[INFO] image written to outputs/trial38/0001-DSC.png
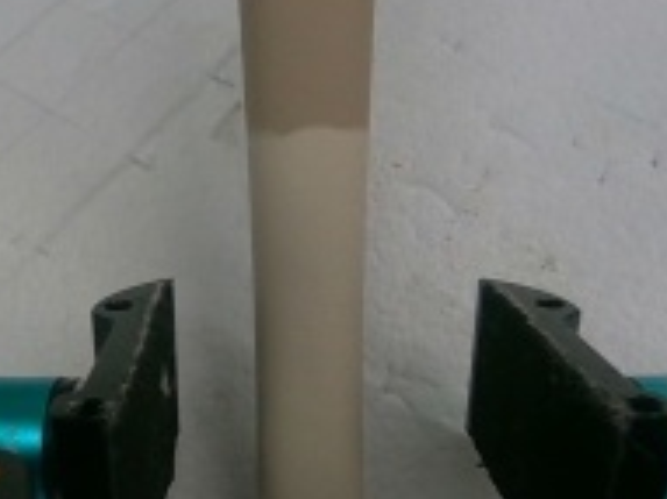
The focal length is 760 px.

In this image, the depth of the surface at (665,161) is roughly 139 mm.
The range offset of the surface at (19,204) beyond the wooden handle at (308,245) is 38 mm.
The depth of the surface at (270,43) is 87 mm.
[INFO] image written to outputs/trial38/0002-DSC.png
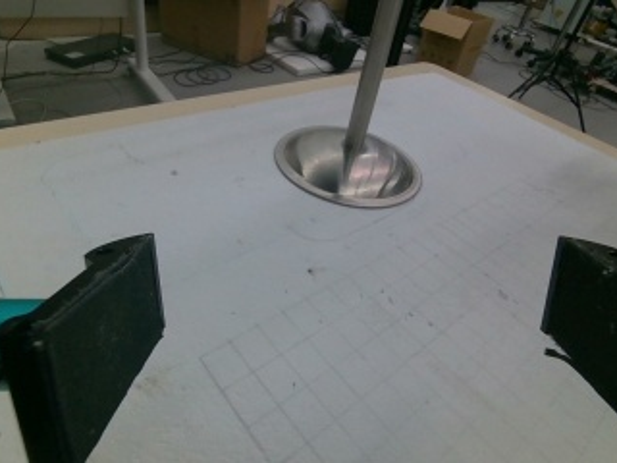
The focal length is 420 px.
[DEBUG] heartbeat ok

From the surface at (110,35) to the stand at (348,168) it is 2209 mm.
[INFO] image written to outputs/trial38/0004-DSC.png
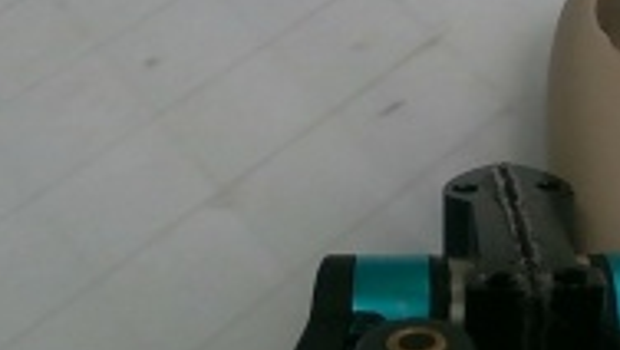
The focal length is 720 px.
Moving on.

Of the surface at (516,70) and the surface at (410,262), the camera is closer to the surface at (410,262).
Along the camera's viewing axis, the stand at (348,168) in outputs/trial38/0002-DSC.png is 406 mm out.
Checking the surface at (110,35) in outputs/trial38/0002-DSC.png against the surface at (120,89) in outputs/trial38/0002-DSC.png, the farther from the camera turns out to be the surface at (110,35) in outputs/trial38/0002-DSC.png.
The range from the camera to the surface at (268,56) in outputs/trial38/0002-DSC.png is 2378 mm.
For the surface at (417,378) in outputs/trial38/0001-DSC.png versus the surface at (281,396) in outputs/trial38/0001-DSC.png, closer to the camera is the surface at (281,396) in outputs/trial38/0001-DSC.png.
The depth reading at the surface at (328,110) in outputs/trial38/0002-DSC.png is 517 mm.
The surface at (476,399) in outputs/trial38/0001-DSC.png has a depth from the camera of 102 mm.
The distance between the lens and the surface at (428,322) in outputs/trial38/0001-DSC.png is 120 mm.
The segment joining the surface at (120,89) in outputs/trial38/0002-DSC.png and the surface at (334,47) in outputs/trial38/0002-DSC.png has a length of 1184 mm.
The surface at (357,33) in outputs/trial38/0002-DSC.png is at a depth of 2812 mm.
